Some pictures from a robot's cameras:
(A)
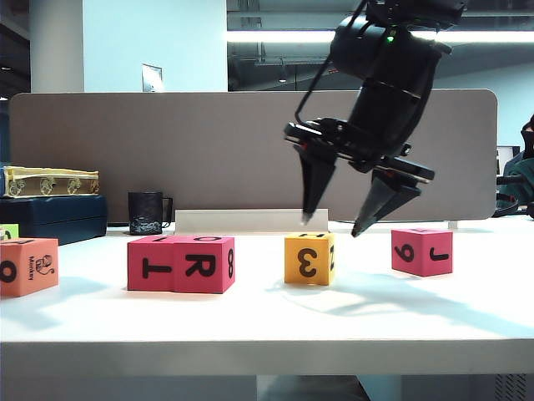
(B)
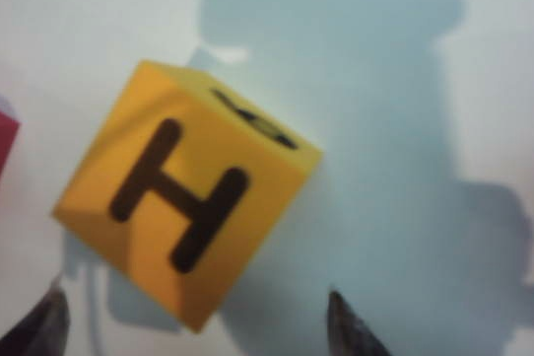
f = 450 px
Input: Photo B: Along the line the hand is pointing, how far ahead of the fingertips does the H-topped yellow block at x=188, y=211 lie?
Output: approximately 1.4 cm
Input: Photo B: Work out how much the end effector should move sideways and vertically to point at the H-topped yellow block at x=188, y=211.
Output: left: 0.3 cm; up: 1.3 cm
